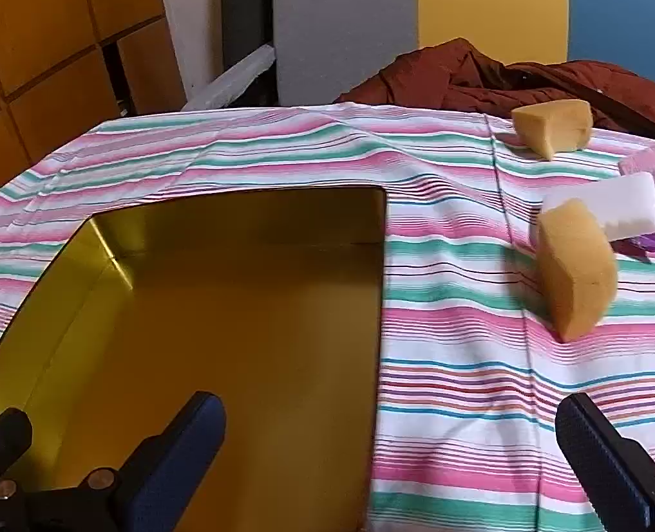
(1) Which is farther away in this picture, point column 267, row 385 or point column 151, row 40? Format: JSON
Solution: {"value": "point column 151, row 40"}
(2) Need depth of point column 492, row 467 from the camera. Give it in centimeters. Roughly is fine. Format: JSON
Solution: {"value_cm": 16}
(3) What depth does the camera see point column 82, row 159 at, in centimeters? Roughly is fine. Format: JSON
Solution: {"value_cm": 58}
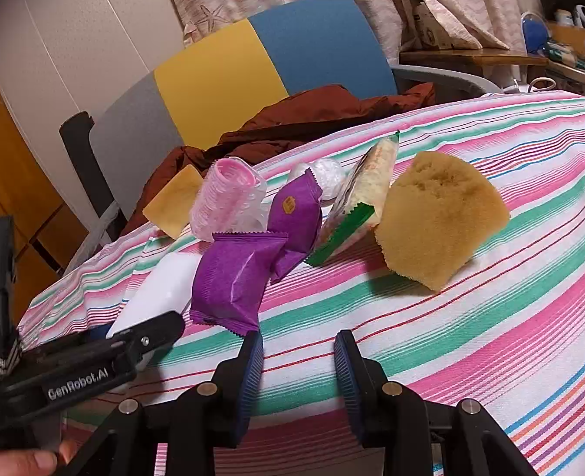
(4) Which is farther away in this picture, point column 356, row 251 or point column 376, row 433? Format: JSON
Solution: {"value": "point column 356, row 251"}
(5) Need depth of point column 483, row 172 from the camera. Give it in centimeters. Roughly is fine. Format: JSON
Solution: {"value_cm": 18}
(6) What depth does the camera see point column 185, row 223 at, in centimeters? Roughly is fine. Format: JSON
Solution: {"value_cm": 29}
